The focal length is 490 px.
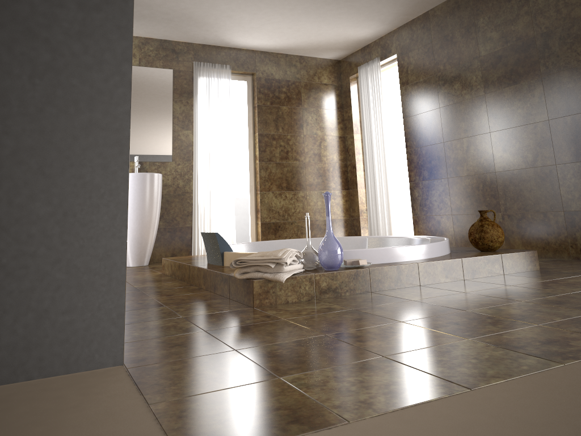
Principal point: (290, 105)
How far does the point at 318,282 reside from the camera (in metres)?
2.47

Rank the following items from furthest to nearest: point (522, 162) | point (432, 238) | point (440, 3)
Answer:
point (440, 3), point (522, 162), point (432, 238)

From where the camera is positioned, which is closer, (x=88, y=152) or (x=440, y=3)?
(x=88, y=152)

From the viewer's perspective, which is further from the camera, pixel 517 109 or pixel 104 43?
pixel 517 109

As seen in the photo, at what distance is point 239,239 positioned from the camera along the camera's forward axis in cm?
827

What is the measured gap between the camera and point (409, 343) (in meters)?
1.55

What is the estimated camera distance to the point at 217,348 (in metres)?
1.60

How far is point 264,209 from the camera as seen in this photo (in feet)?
19.2

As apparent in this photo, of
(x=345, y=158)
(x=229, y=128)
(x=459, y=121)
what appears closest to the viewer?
(x=459, y=121)

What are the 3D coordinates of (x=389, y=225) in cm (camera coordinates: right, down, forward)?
(112, 135, 553)

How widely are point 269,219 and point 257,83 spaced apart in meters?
1.68

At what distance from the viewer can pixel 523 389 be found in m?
1.12

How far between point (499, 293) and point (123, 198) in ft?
6.06

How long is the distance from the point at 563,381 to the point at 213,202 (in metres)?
4.65

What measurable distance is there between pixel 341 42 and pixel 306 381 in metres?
5.13

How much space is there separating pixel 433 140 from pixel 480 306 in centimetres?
311

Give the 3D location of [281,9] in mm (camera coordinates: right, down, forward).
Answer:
(-91, -989, 5068)

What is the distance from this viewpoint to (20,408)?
1.15 metres

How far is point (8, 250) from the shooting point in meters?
1.40

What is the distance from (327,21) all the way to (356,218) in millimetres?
2540

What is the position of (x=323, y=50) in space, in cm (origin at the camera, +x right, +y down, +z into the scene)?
(42, -71, 638)

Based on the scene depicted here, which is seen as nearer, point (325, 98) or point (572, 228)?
point (572, 228)

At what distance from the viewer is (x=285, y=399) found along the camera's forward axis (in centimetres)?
112
